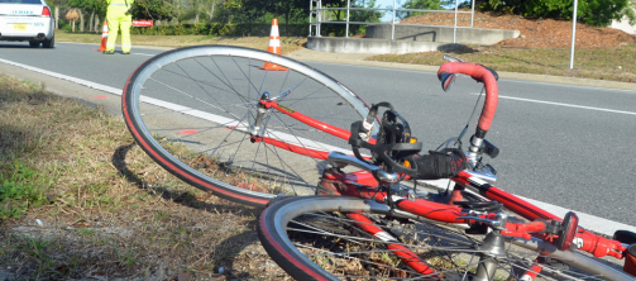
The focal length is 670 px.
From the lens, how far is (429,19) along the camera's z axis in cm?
2242

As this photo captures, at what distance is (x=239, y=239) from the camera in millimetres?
2676

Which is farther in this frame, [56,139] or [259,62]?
[56,139]

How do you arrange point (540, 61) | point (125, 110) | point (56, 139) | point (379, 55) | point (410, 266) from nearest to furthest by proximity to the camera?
point (410, 266) < point (125, 110) < point (56, 139) < point (540, 61) < point (379, 55)

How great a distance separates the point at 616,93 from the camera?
10277 millimetres

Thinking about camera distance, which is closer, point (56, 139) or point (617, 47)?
point (56, 139)

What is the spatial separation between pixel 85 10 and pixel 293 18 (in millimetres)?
49935

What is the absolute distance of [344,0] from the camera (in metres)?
25.6

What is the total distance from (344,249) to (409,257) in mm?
320

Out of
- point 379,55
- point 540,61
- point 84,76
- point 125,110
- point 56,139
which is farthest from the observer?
point 379,55

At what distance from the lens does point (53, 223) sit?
2806 mm

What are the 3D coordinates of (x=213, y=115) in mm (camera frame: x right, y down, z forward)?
(-912, -214, 5778)

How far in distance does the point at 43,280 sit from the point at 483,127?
1.65m

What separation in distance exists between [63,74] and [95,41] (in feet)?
69.2

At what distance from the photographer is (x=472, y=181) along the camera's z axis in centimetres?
250

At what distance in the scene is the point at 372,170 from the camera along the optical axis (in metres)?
2.36

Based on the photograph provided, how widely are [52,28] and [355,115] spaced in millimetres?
15701

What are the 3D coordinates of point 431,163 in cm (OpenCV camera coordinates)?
(40, 8, 232)

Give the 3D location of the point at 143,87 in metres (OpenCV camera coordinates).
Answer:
(-0.89, -0.27, 3.38)

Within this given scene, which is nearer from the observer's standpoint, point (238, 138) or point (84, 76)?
point (238, 138)

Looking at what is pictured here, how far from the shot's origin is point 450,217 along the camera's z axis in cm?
221

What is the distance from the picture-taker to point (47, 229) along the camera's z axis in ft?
8.94

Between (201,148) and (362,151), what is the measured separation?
3.49 feet
